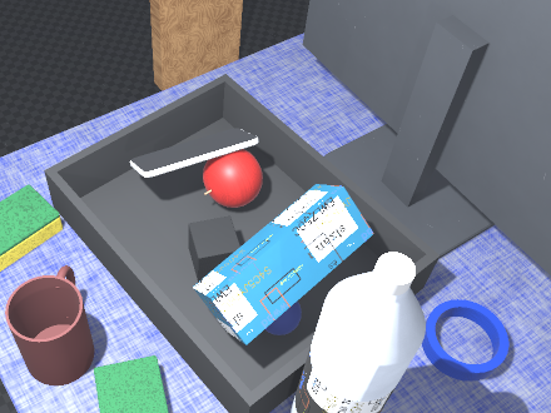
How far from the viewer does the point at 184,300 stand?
33.52 inches

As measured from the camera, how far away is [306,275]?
2.514ft

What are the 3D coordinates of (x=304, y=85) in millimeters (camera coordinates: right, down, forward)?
(45, -191, 1116)

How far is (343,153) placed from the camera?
1020 millimetres

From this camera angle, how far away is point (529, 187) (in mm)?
811

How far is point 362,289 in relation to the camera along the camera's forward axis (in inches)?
22.12

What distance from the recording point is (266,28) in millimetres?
2381

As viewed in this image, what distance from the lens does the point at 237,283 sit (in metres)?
0.734

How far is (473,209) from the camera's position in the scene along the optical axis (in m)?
0.979

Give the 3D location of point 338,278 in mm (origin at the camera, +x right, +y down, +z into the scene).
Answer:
(80, 92, 895)

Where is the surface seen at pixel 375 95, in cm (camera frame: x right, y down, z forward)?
(13.5, -15.1, 96.9)

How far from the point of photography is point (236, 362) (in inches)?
31.83

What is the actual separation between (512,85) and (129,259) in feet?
1.518
